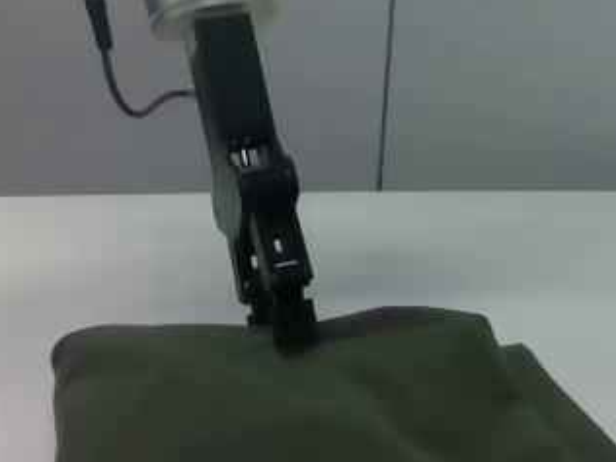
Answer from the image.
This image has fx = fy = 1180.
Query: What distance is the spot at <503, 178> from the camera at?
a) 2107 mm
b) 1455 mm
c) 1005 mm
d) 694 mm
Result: c) 1005 mm
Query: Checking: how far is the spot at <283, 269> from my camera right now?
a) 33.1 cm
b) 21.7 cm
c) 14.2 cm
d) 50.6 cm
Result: d) 50.6 cm
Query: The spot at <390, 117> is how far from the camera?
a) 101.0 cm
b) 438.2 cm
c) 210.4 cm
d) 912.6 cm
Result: a) 101.0 cm
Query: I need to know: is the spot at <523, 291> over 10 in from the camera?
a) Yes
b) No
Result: a) Yes
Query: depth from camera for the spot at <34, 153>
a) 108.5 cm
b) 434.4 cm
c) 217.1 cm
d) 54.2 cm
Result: a) 108.5 cm
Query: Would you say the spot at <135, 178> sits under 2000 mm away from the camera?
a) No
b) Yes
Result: b) Yes
